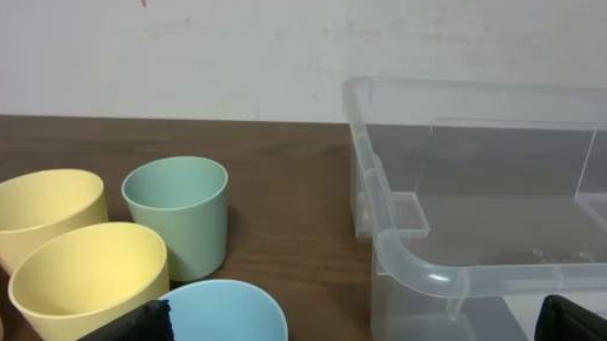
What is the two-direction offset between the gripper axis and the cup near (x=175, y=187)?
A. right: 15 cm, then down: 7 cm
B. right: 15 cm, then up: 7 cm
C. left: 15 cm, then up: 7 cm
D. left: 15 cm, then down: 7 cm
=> D
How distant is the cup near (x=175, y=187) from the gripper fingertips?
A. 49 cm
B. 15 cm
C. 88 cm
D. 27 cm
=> D
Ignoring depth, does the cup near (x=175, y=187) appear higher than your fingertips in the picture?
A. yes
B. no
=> A
